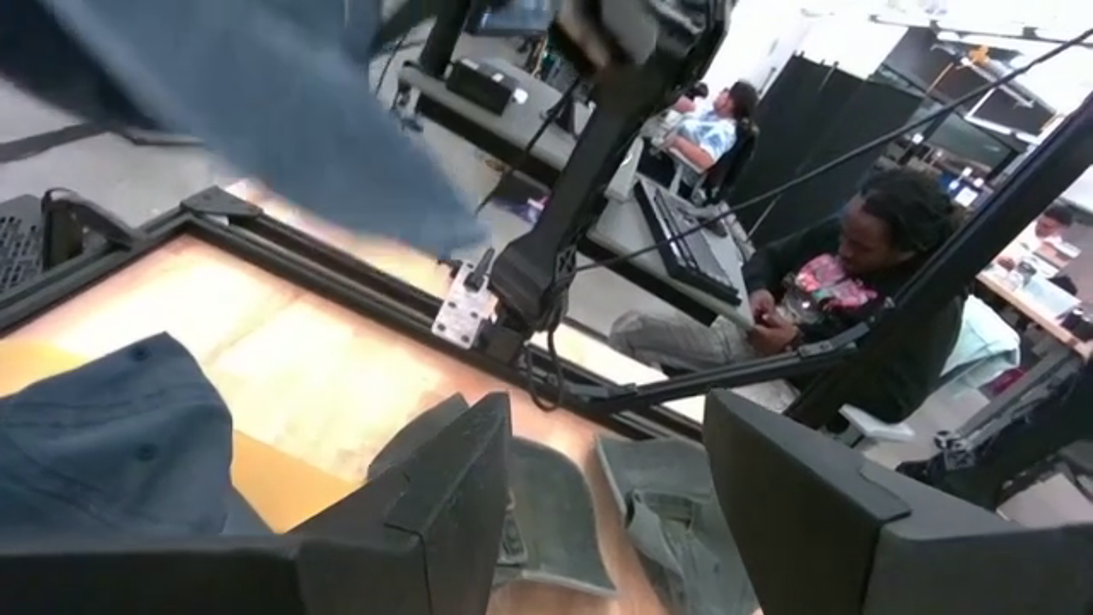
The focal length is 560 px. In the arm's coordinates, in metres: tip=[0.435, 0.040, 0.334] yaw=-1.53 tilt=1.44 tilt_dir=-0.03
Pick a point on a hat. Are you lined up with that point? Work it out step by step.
Hat: pixel (115, 429)
Spot straight below the gripper: below the image
Gap right in the image ≈ -0.154 m
Gap up in the image ≈ 0.129 m
Image right, in the arm's axes = (cos(yaw), sin(yaw)) = (cos(-1.53), sin(-1.53)) = (0.041, -0.999)
Image up, in the arm's axes = (-sin(yaw), cos(yaw)) = (0.999, 0.041)
Move = gap right * image right + gap up * image up = -0.154 * (0.041, -0.999) + 0.129 * (0.999, 0.041) = (0.123, 0.159) m
New position = tip + move = (0.435, 0.040) + (0.123, 0.159) = (0.558, 0.199) m
Distance to move = sqrt(0.123^2 + 0.159^2) = 0.201 m
Lined up (within 0.02 m)? 0.201 >= 0.02, so no
